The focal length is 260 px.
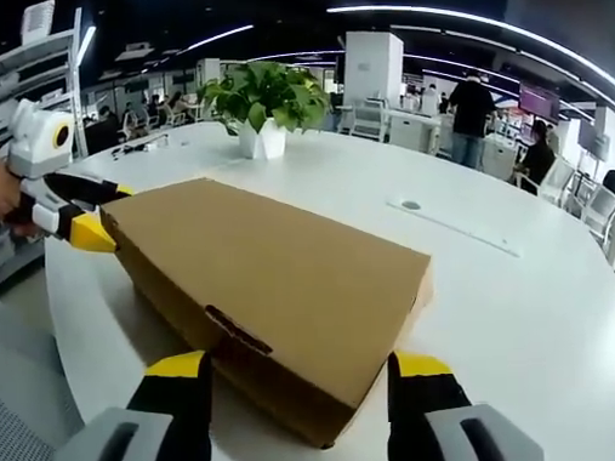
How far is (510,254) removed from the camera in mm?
358

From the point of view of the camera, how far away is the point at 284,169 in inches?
25.72

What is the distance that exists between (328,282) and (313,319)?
2.7 cm

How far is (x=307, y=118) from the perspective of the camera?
0.66 metres

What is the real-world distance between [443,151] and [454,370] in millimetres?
3126

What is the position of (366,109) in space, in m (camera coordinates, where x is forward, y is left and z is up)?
(3.045, -0.792, 1.594)

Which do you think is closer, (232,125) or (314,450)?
(314,450)

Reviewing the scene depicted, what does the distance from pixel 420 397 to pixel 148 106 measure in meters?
7.50

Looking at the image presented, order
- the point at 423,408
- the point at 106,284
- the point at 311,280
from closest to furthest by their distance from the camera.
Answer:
the point at 423,408, the point at 311,280, the point at 106,284

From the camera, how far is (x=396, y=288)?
12.9cm

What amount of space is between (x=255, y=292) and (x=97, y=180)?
0.26 meters

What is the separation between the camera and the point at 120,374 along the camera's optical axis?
0.16 m

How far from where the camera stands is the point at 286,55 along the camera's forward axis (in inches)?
219.03

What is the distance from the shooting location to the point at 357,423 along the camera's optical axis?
0.15 m

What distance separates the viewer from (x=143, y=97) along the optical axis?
5164mm

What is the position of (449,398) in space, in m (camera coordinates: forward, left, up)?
(0.063, -0.050, -0.056)

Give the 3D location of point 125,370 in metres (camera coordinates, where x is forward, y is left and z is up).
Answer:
(0.169, 0.172, -0.132)

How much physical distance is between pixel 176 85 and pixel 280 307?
772.3 centimetres

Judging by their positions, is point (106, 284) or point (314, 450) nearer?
point (314, 450)

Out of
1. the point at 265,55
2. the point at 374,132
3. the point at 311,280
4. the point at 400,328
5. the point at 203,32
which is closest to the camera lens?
the point at 400,328

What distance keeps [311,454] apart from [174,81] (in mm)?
7829

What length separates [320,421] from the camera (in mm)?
86

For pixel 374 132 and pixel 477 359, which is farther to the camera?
pixel 374 132
